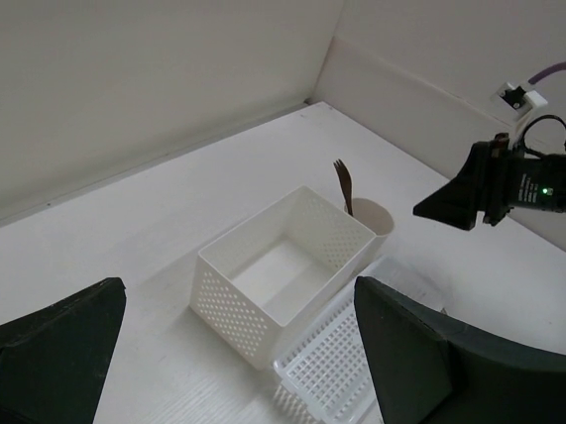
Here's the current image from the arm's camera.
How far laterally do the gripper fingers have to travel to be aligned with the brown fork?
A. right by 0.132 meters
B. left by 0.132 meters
A
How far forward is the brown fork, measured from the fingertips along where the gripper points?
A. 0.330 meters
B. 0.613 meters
A
